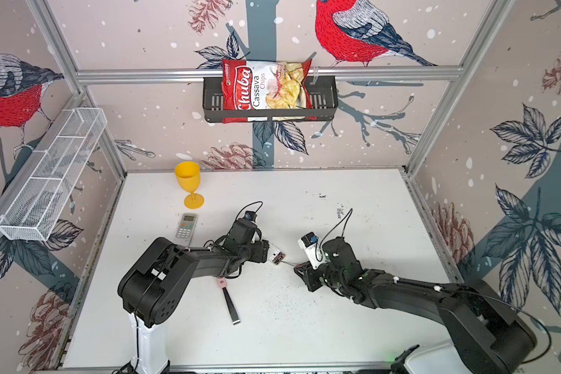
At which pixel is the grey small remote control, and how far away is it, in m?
(187, 225), 1.059 m
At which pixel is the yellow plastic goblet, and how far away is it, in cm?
(188, 173), 104.8 cm
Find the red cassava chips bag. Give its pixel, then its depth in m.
(252, 90), 0.885 m
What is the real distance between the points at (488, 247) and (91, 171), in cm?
128.5
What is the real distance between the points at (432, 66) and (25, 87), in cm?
116.7
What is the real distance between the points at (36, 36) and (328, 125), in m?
0.94
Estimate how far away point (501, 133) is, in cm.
81.2
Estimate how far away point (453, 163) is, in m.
1.01
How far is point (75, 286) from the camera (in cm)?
96.9
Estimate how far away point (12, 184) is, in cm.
70.4
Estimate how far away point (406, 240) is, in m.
1.08
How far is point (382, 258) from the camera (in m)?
0.98
